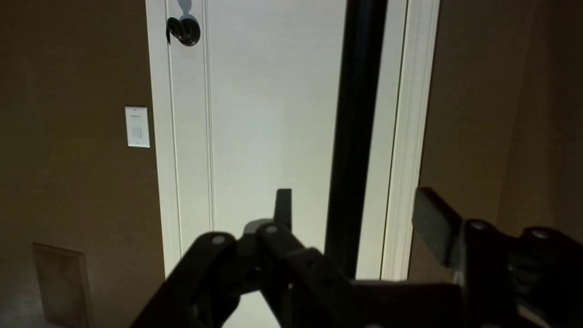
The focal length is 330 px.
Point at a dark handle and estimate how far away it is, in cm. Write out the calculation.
Location: (183, 31)
Edges: (183, 18), (183, 44)
Size in pixels = 44 − 18 = 26 px
Actual size ≈ 6.4 cm
Distance from the camera = focal length × actual size ÷ size in pixels = 330 × 6.4 ÷ 26 = 81.2 cm
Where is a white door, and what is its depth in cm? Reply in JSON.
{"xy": [273, 114], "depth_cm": 84.9}
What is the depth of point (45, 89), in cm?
103.6
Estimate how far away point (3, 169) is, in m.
1.158
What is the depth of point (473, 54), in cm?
70.3
